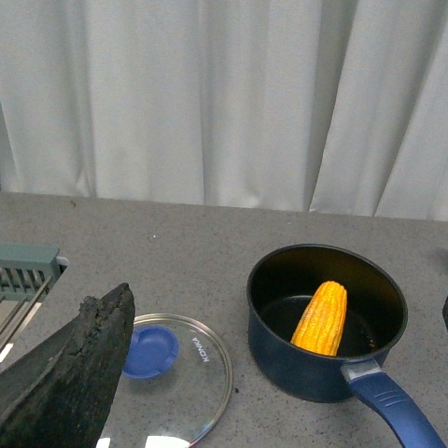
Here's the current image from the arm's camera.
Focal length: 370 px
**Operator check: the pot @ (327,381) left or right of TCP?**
right

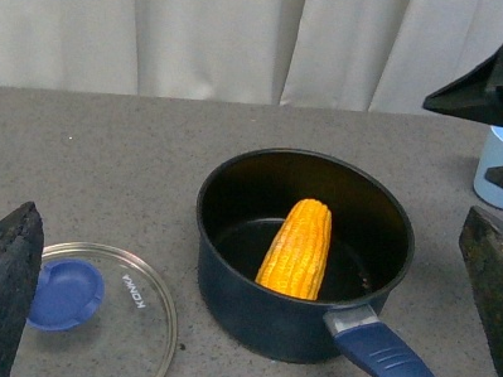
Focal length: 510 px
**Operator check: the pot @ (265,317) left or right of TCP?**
right

